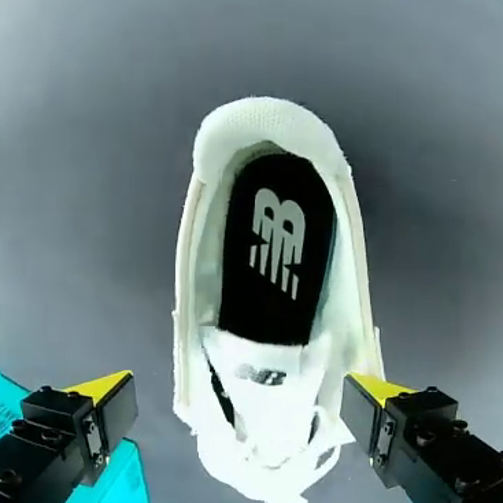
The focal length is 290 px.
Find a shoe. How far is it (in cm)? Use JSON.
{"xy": [274, 321], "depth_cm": 16.8}
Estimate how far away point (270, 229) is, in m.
0.156
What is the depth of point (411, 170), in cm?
16.9
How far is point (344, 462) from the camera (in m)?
0.230
